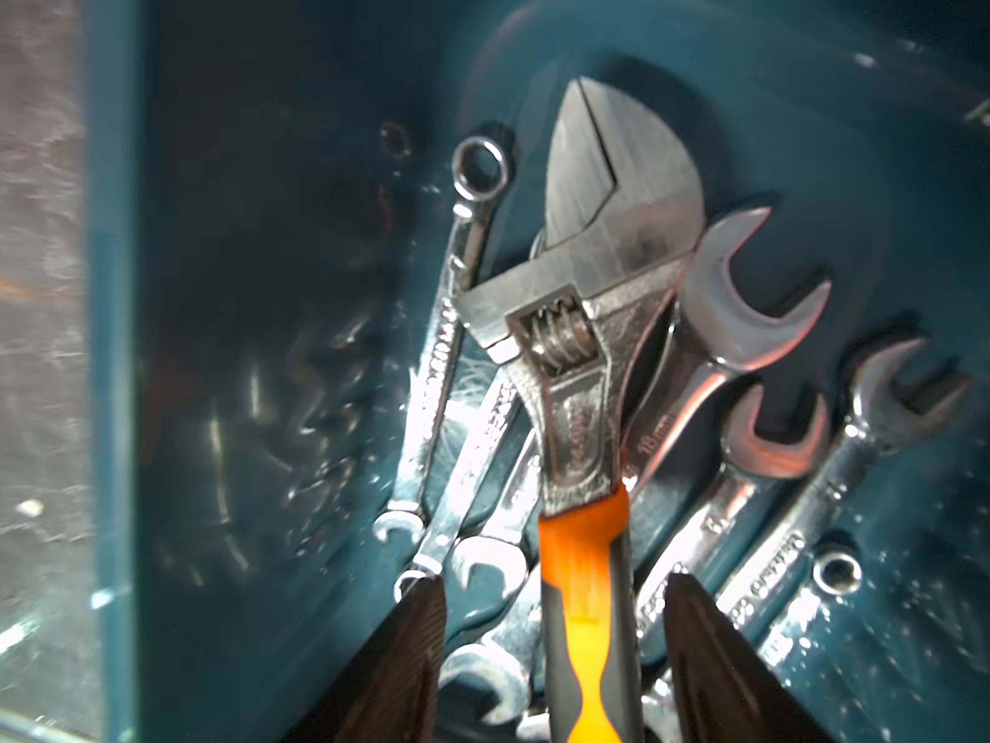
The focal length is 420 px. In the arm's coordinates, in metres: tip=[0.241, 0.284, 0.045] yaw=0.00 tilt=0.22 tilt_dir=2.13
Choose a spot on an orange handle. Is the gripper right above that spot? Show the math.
Orange handle: at (591, 679)
Spot straight below the gripper: (552, 604)
Gap right in the picture ≈ 0.010 m
Gap up in the picture ≈ -0.014 m
Picture right, in the arm's axes = (cos(yaw), sin(yaw)) = (cos(0.00), sin(0.00)) = (1.000, 0.000)
Picture up, in the arm's axes = (-sin(yaw), cos(yaw)) = (0.000, 1.000)
Move = gap right × picture right + gap up × picture up = 0.010 × (1.000, 0.000) + (-0.014) × (0.000, 1.000) = (0.010, -0.014) m
Target = tip + move = (0.241, 0.284) + (0.010, -0.014) = (0.251, 0.270) m
Distance to move = √(0.010² + (-0.014)²) = 0.017 m
Lined up (within 0.02 m)? 0.017 < 0.02, so yes
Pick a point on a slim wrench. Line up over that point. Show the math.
Slim wrench: at (476, 202)
Spot straight below the gripper: (552, 604)
Gap right in the picture ≈ -0.022 m
Gap up in the picture ≈ 0.082 m
Picture right, in the arm's axes = (cos(yaw), sin(yaw)) = (cos(0.00), sin(0.00)) = (1.000, 0.000)
Picture up, in the arm's axes = (-sin(yaw), cos(yaw)) = (0.000, 1.000)
Move = gap right × picture right + gap up × picture up = -0.022 × (1.000, 0.000) + 0.082 × (0.000, 1.000) = (-0.022, 0.082) m
Target = tip + move = (0.241, 0.284) + (-0.022, 0.082) = (0.219, 0.366) m
Distance to move = √((-0.022)² + 0.082²) = 0.085 m
Lined up to begin with (within 0.02 m)? 0.085 ≥ 0.02, so no
